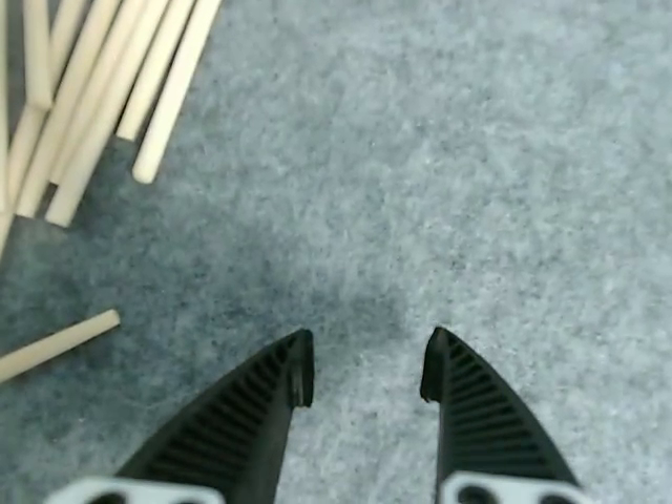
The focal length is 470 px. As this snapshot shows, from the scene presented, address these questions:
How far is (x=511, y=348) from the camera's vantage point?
14.0cm

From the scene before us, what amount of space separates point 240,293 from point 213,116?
0.170 feet

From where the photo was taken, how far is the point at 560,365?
0.464ft

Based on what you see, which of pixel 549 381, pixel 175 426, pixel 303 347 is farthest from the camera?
pixel 549 381

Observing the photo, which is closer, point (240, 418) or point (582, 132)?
point (240, 418)

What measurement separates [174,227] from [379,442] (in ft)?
0.274

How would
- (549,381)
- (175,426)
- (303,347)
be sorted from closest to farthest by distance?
(175,426), (303,347), (549,381)

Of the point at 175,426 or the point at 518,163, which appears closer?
the point at 175,426

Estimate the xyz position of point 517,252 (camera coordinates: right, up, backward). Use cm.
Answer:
(5.0, 0.0, -14.3)

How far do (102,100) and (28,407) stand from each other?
0.085 m

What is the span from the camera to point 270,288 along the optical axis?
135 millimetres

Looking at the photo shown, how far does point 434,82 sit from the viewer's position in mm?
145

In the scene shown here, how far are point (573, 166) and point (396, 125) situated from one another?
0.057 meters

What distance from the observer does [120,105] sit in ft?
0.438

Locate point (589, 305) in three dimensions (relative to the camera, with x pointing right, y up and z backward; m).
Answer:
(0.073, -0.016, -0.144)

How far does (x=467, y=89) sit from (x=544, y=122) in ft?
0.086

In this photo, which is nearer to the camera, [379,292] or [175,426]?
[175,426]

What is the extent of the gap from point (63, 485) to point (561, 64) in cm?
18.9

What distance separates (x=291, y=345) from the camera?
0.378ft

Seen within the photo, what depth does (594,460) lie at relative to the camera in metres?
0.140

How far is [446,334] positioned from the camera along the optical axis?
0.386ft

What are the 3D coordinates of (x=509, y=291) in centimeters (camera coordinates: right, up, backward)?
(4.8, -1.2, -14.2)

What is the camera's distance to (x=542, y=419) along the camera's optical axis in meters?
0.139
